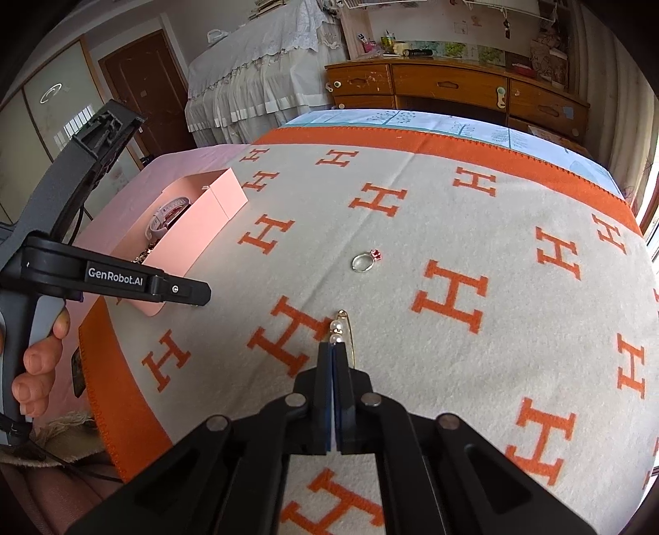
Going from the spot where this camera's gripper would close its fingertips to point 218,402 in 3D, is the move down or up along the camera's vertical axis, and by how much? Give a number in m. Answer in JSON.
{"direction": "down", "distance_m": 0.041}

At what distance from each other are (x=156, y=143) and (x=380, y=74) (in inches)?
109.79

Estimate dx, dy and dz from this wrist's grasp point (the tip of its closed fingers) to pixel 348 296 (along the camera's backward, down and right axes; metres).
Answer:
(-0.039, -0.028, 0.011)

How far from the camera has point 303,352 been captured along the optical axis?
0.493 ft

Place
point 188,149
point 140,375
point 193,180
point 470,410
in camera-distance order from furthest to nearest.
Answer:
1. point 188,149
2. point 193,180
3. point 140,375
4. point 470,410

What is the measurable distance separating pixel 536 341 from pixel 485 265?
0.215ft

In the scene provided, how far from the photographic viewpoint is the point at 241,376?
0.149 m

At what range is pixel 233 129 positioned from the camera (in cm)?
140.6

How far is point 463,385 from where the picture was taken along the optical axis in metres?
0.115

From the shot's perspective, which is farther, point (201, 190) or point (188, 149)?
point (188, 149)

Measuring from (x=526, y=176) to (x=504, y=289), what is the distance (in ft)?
0.588

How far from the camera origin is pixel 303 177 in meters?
0.283

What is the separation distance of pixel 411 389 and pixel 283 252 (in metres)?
0.146

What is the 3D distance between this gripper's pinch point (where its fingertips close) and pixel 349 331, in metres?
0.025

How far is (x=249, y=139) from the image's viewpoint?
54.84 inches

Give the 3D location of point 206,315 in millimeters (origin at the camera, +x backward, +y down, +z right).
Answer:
(-187, 26, -100)

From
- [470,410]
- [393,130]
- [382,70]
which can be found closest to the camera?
[470,410]

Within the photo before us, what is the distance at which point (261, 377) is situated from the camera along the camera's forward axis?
146 mm

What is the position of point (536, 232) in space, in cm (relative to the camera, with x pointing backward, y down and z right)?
(-15.9, -4.4, 17.7)

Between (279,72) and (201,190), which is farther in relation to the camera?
(279,72)

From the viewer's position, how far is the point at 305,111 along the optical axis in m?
1.083

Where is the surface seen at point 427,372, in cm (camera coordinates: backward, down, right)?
(-12.5, 4.9, 5.3)

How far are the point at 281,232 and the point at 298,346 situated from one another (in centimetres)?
11.6

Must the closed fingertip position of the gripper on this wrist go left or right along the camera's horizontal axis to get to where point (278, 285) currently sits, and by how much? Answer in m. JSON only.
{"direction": "left", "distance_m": 0.040}

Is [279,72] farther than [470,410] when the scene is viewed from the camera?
Yes

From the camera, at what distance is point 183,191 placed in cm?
30.0

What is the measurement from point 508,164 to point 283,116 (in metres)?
1.318
